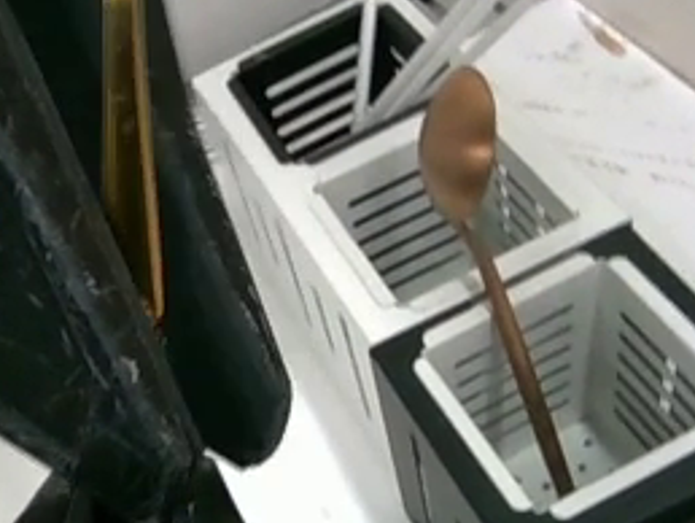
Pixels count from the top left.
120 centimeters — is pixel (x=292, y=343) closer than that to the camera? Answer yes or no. Yes
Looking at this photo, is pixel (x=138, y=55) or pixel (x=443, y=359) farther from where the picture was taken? pixel (x=443, y=359)
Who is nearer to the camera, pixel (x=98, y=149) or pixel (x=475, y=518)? pixel (x=98, y=149)
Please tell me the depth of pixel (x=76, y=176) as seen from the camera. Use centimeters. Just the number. 11.9
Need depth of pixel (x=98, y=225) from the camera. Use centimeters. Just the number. 11.9
